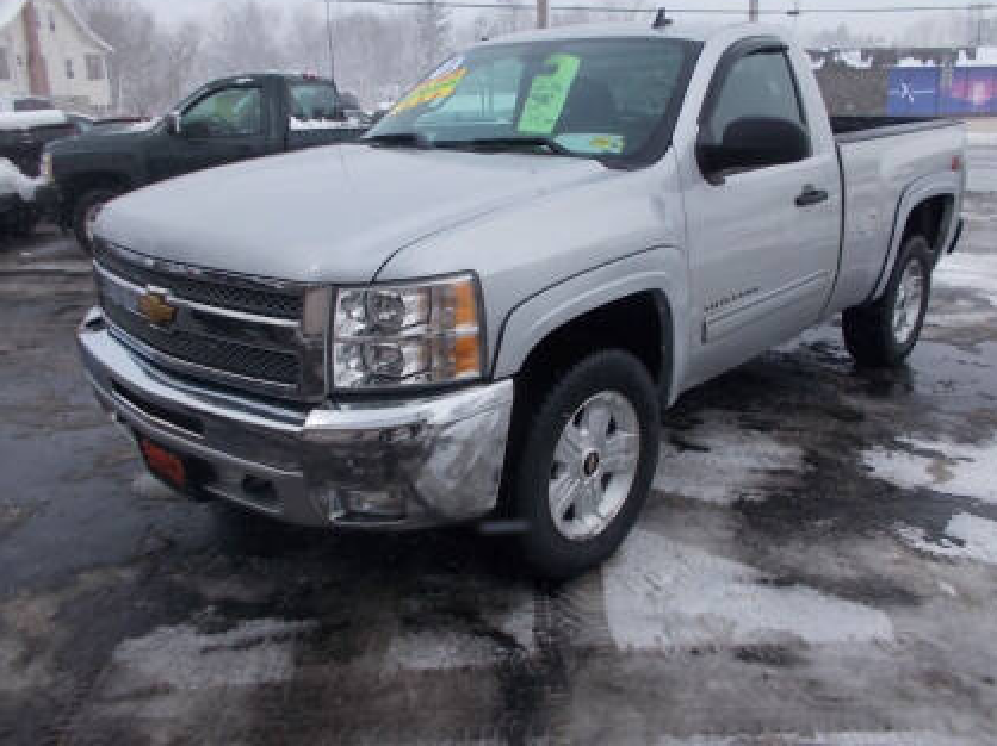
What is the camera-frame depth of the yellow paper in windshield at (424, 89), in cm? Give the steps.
Opposite edges: (392, 114), (465, 68)
Actual size across the view ≈ 41.3 cm
Apparent size = √((465 − 392)² + (114 − 68)²) = 86 px
Focal length ≈ 920 px
Depth = focal length × actual size ÷ apparent size = 920 × 41.3 ÷ 86 = 441.8 cm
